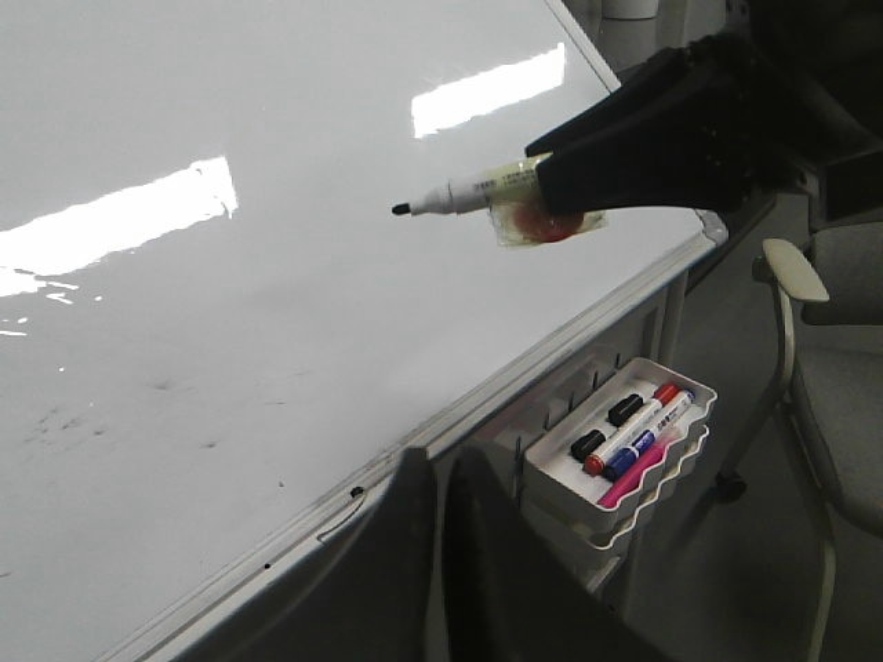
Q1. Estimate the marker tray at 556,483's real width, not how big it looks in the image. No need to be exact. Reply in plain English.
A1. Around 4 in, I'd say.

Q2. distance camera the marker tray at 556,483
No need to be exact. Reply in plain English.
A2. Maybe 21 in.

